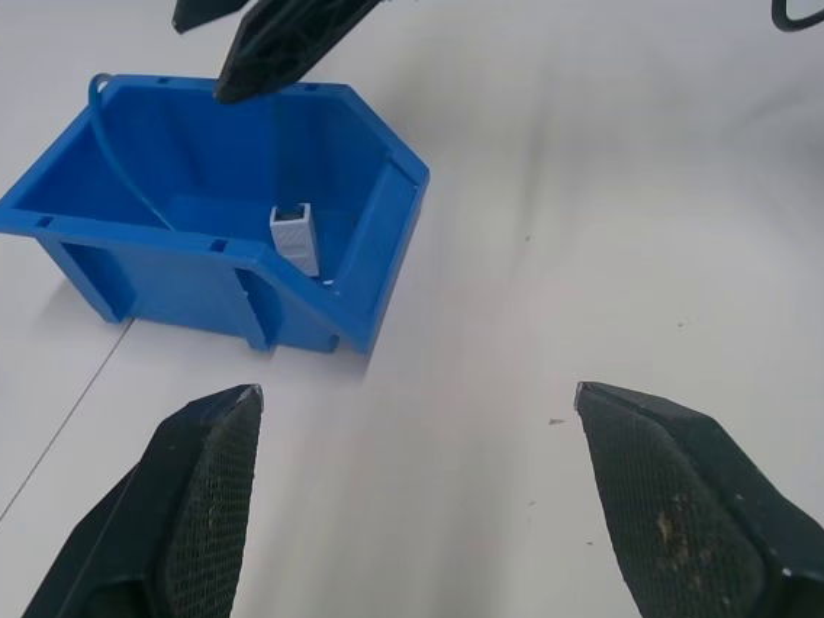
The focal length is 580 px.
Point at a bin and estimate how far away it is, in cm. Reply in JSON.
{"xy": [344, 173], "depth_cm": 31.2}
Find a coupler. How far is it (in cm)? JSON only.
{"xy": [293, 238], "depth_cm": 30.2}
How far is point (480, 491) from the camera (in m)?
0.23
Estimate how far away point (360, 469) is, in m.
0.24
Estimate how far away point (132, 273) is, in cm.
27.3
